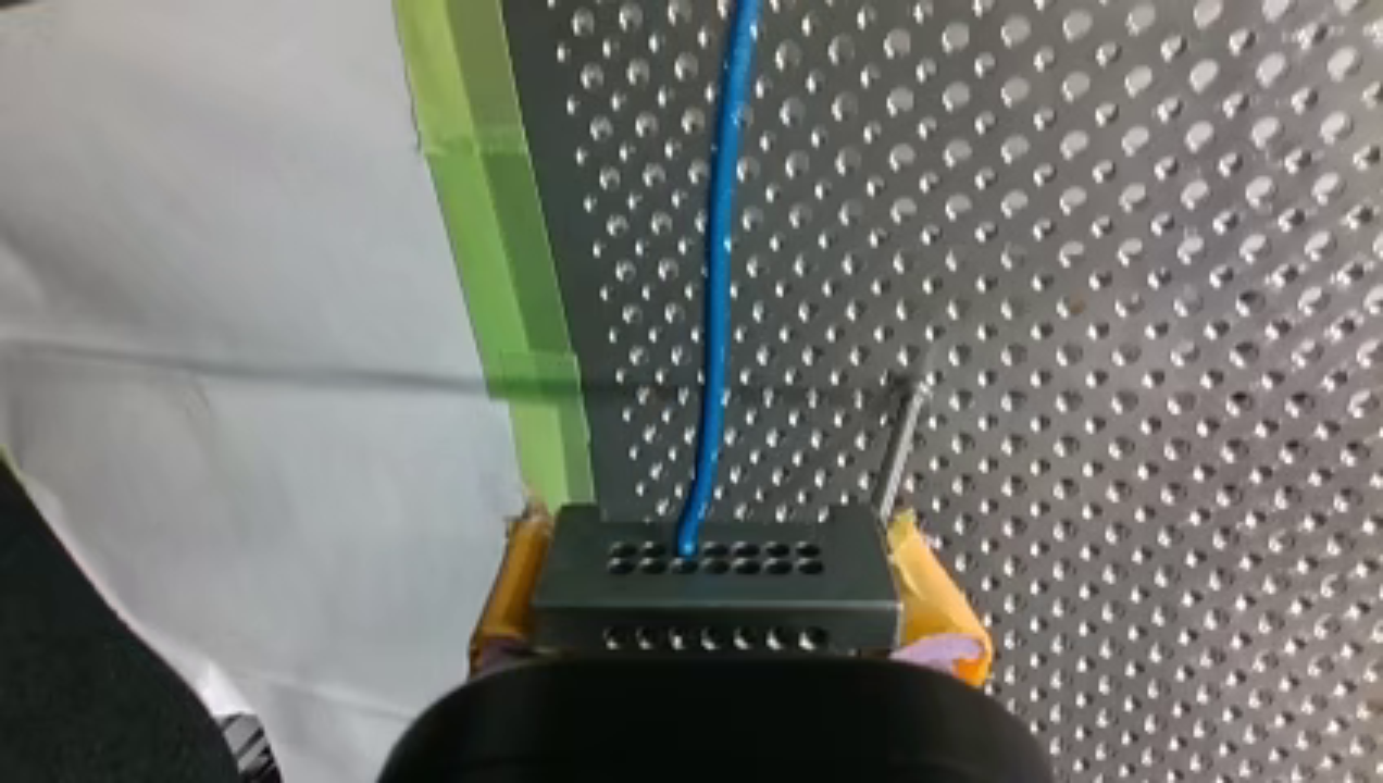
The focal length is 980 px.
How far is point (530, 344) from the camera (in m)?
0.458
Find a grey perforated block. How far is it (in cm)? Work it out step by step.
Position in the image: (719, 579)
Edge pixels: (539, 579), (892, 579)
Size in pixels = 892 − 539 = 353 px
True size ≈ 4.1 cm
Depth = focal length × true size ÷ size in pixels = 980 × 4.1 ÷ 353 = 11.4 cm
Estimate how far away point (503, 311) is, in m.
0.455
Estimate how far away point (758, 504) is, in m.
0.458
